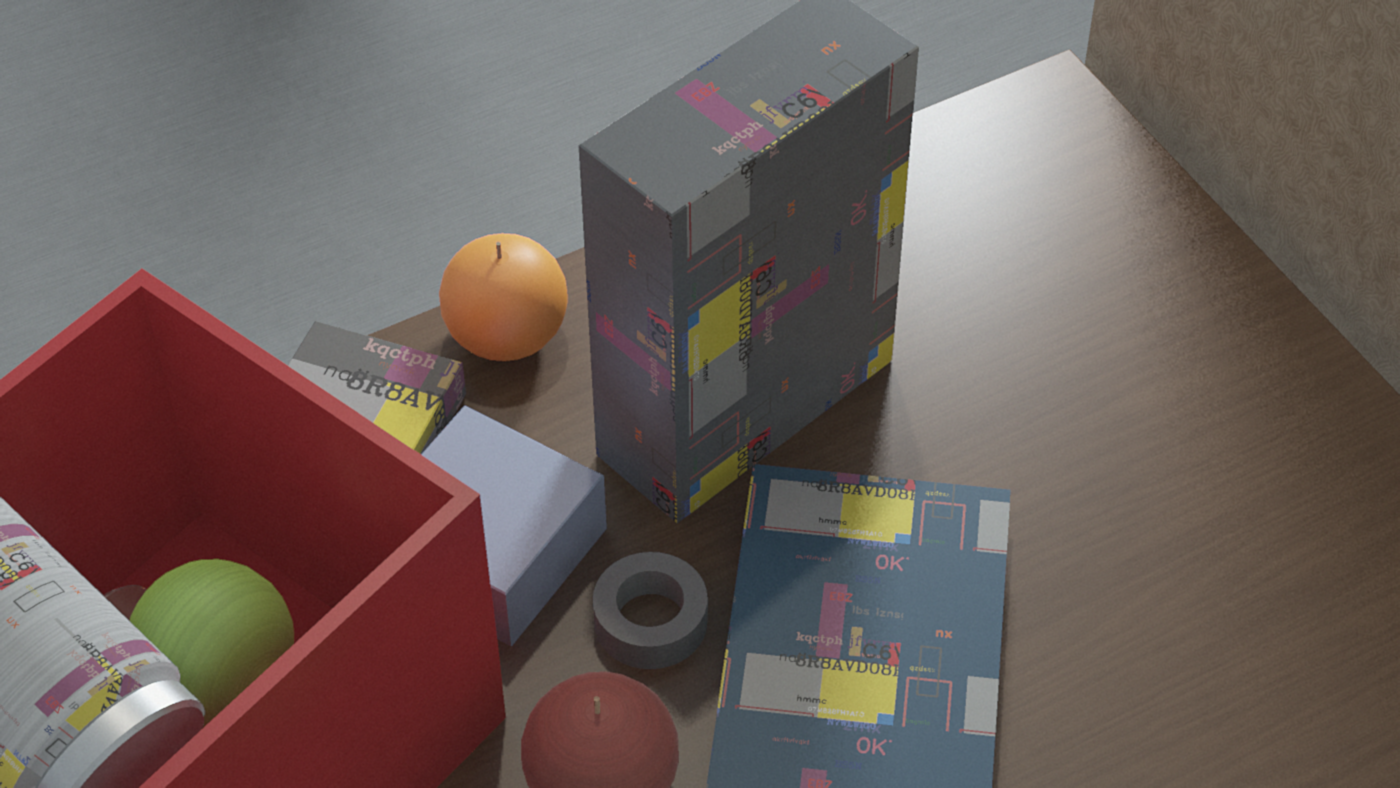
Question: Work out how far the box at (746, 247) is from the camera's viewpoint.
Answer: approx. 44.2 in

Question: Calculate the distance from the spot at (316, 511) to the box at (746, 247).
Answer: approx. 8.9 in

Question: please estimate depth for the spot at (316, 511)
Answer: approx. 44.6 in

